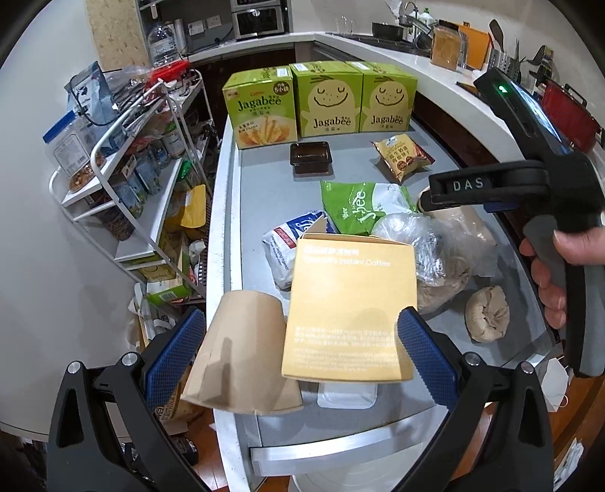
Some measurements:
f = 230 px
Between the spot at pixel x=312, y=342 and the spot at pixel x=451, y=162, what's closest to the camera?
the spot at pixel x=312, y=342
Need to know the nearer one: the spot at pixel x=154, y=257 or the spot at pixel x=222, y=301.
the spot at pixel x=222, y=301
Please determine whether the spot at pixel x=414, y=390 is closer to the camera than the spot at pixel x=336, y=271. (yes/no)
no
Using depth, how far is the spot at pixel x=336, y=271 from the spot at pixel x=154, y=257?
0.62 m
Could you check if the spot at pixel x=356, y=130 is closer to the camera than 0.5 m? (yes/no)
yes
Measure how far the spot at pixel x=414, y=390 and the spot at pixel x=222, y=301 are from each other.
0.18 m
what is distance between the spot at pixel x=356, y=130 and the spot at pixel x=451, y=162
0.18 m
